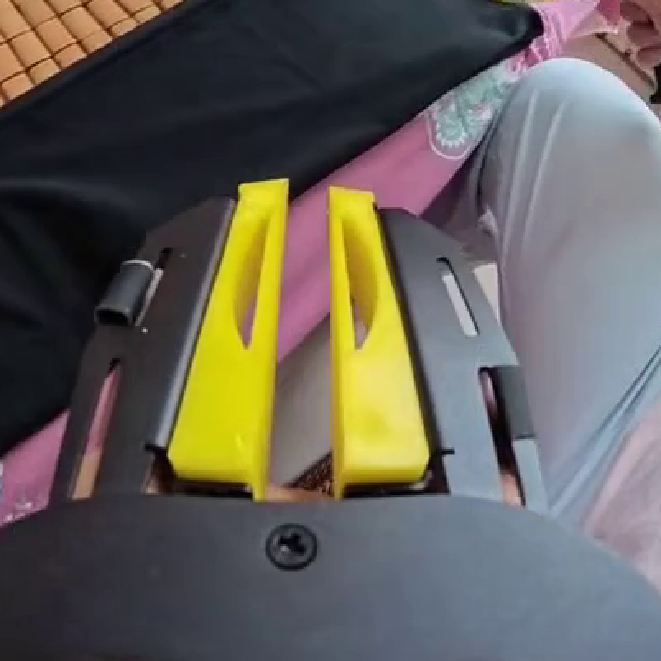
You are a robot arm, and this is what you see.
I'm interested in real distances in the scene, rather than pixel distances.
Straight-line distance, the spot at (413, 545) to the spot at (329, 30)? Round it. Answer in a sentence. I'd say 45 centimeters.
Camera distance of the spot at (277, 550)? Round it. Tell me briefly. 6 centimeters or so.
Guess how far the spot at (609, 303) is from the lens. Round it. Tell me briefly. Roughly 32 centimeters from the viewpoint.
